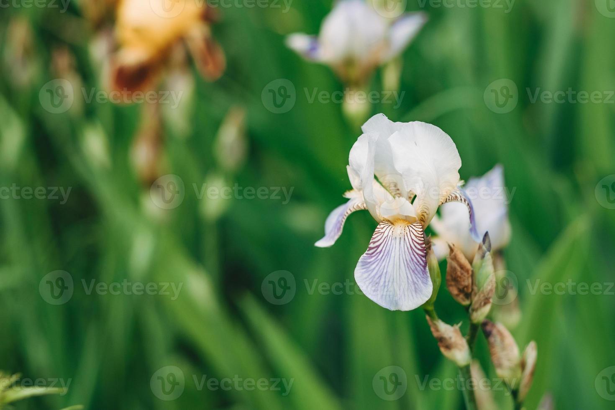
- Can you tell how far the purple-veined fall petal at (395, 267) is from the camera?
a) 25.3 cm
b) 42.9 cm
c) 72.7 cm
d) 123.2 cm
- b)
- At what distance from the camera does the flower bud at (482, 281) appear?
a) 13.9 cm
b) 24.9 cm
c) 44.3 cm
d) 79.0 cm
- c)
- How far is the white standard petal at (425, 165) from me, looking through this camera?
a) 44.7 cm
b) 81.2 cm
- a)
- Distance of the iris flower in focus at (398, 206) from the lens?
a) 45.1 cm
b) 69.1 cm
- a)
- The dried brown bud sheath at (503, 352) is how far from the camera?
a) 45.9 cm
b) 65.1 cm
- a)
